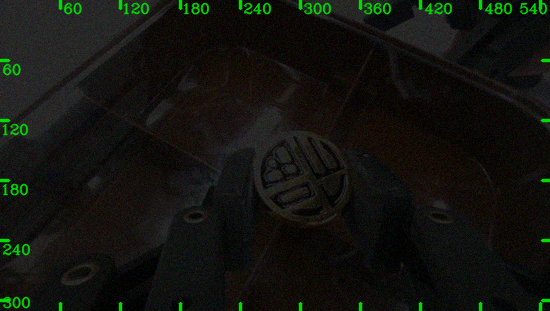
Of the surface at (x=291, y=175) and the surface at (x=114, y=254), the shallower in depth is the surface at (x=291, y=175).
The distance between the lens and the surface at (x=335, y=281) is 159mm.
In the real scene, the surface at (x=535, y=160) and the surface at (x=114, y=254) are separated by 243mm, point to point.
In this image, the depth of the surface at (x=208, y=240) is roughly 61mm.
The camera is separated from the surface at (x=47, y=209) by 157mm.
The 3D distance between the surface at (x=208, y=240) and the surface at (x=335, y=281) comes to 122mm.
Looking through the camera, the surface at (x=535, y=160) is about 159mm away.
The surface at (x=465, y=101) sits 176mm from the camera.
